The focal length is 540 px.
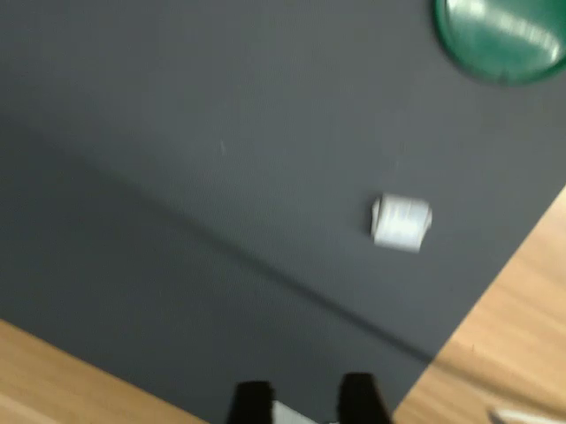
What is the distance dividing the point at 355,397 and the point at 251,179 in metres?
0.195

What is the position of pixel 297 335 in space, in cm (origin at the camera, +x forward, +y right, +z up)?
(30.6, 0.8, -7.0)

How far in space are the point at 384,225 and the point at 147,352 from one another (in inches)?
5.89

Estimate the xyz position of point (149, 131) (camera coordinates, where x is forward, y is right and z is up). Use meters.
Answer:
(0.276, -0.069, 0.042)

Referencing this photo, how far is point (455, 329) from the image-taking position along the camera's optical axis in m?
0.311

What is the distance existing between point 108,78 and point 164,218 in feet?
0.249

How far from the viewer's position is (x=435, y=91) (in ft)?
0.919

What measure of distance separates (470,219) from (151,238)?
17.4cm

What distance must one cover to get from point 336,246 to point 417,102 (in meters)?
0.088

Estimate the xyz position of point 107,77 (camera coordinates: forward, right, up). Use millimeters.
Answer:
(269, -88, 68)

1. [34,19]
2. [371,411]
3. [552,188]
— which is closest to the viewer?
[371,411]

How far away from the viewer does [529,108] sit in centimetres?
28.5

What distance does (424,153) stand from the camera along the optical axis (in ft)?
0.941

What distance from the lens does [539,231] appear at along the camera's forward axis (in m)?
0.301

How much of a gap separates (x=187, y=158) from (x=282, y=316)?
0.337 ft

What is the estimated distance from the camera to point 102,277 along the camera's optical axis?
11.49 inches

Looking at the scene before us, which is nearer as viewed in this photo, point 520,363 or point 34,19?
point 34,19

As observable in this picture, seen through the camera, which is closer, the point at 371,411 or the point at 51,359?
the point at 371,411

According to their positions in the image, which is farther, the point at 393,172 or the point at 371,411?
the point at 393,172

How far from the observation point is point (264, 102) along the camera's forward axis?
10.88 inches

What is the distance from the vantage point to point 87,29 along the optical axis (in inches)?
10.40

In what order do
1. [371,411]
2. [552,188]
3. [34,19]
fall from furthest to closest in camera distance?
[552,188]
[34,19]
[371,411]

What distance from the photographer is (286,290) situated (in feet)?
0.983
